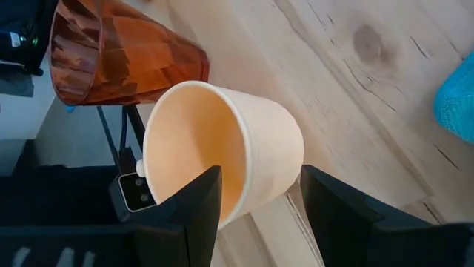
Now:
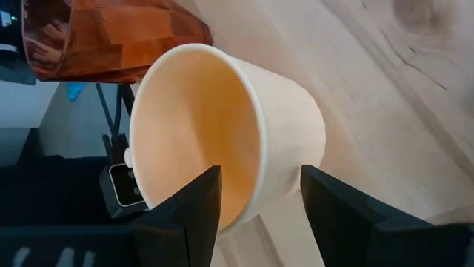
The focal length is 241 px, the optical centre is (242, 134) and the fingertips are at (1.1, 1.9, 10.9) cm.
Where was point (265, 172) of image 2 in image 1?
[251, 178]
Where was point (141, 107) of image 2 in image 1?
[152, 127]
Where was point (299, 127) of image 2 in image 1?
[279, 141]
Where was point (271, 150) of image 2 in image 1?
[255, 160]
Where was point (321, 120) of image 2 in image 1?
[300, 133]
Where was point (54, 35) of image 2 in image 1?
[80, 69]
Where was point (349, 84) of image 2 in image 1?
[322, 104]
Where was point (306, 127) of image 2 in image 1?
[287, 139]
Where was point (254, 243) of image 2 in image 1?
[246, 238]
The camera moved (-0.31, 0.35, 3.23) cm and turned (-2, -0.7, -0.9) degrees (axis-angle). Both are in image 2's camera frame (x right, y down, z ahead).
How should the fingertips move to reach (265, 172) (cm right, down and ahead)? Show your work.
Match in image 1: (251, 178)
Lens distortion: small, but the parallax is too slight for a reliable depth
Depth by eye: about 9.1 cm
Right of the camera = (x - centre x) * depth / focal length = (265 - 242) * 9.1 / 241 = 0.9 cm
Down from the camera = (y - centre y) * depth / focal length = (172 - 134) * 9.1 / 241 = 1.4 cm
From the fingertips = (right, down, depth) - fingertips = (0.9, 1.4, 9.1) - (1.1, 1.9, 10.9) = (-0.2, -0.5, -1.8) cm
Between the fingers? maybe
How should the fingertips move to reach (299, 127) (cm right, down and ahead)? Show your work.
Match in image 1: (279, 141)
Lens distortion: small
Without the rotation = (279, 141) rotated by (2, 0.7, 0.9) degrees = (282, 133)
Parallax in x = 282 - 299 = -17 px
Pixels from centre = 282 - 242 = 40 px
Depth = (focal length * move right - pixels from centre * move ahead) / parallax = (241 * (-0.31) - 40 * 3.23) / (-17) = (-74.71 - 129.2) / (-17) = -203.91 / (-17) = 12.0 cm
Right of the camera = (x - centre x) * depth / focal length = (299 - 242) * 12.0 / 241 = 2.8 cm
Down from the camera = (y - centre y) * depth / focal length = (127 - 134) * 12.0 / 241 = -0.3 cm
From the fingertips = (right, down, depth) - fingertips = (2.8, -0.3, 12.0) - (1.1, 1.9, 10.9) = (1.7, -2.2, 1.1) cm
Between the fingers? no
